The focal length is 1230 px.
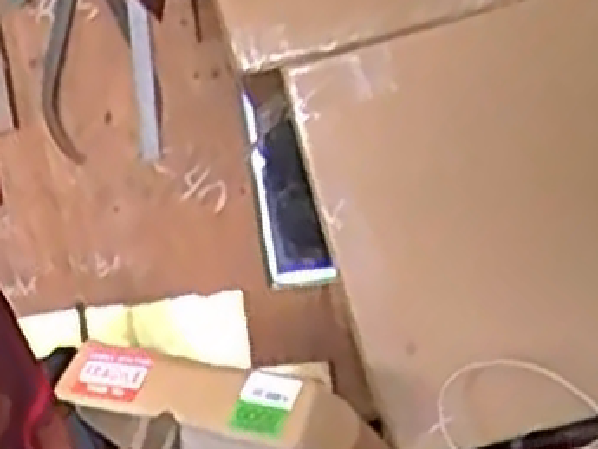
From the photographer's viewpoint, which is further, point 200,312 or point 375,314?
point 200,312

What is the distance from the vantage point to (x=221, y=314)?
1924 millimetres

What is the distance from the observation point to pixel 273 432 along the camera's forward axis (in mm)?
1051

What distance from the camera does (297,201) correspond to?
209.4 cm

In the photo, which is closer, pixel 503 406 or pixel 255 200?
pixel 503 406

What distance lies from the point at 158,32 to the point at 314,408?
0.940 metres

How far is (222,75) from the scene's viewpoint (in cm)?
184.2

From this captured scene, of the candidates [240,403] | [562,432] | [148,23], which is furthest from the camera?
[148,23]

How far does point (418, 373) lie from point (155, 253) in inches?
31.89

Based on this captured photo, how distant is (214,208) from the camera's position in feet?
6.274

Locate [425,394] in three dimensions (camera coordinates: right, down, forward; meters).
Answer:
(0.120, 0.162, 1.190)

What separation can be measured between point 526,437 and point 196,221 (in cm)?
82.6

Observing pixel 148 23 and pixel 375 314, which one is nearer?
pixel 375 314

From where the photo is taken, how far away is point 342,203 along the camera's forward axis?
1168 millimetres

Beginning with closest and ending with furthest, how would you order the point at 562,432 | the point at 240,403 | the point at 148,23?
the point at 240,403 < the point at 562,432 < the point at 148,23

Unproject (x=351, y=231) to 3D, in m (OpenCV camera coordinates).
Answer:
(0.051, 0.007, 1.238)

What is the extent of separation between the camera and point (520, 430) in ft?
4.034

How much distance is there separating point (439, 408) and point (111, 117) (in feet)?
2.940

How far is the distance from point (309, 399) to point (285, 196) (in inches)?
41.25

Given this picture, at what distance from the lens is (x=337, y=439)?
1041 mm

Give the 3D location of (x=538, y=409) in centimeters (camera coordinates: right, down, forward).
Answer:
(22.9, 17.8, 121.1)

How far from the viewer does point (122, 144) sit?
1904mm

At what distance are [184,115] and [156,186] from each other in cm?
12.4
